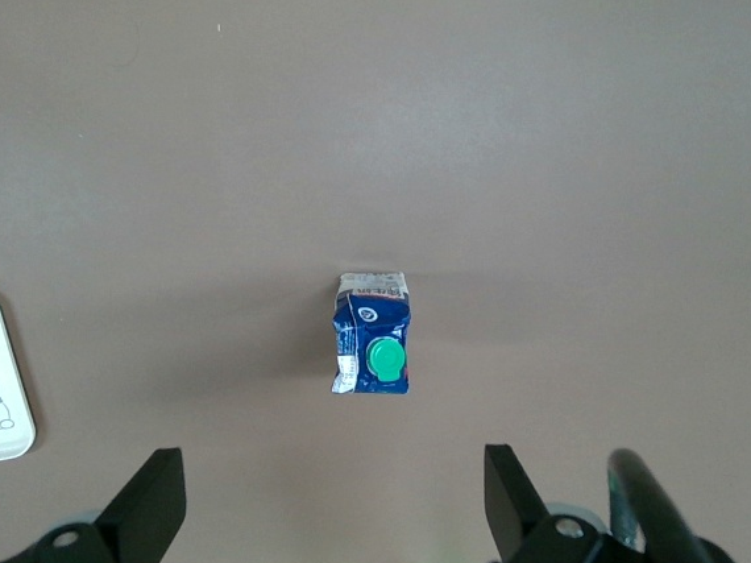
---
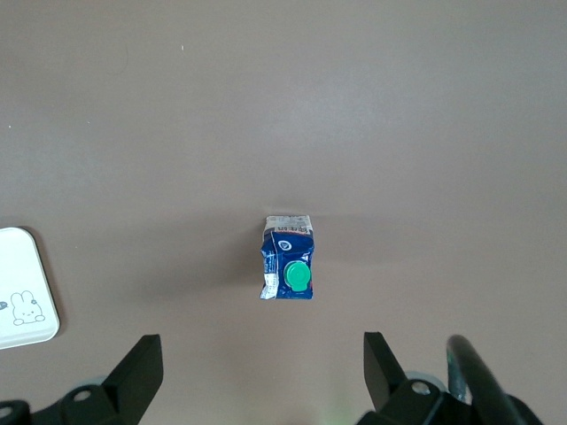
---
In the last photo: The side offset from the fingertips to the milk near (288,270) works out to 1.7cm right.
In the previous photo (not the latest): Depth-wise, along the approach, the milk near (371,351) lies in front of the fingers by 25.6cm.
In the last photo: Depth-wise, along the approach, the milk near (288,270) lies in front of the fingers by 24.9cm.
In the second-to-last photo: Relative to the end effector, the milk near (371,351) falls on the right.
